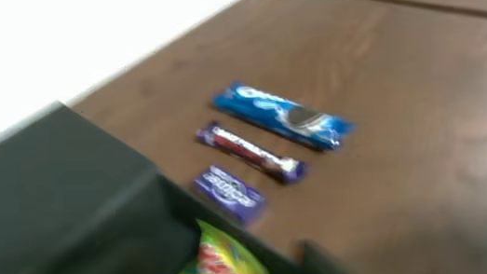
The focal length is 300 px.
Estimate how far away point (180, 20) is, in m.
0.661
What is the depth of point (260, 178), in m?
0.368
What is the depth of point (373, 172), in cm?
36.3
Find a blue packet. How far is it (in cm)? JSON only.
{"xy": [317, 129], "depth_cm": 36.9}
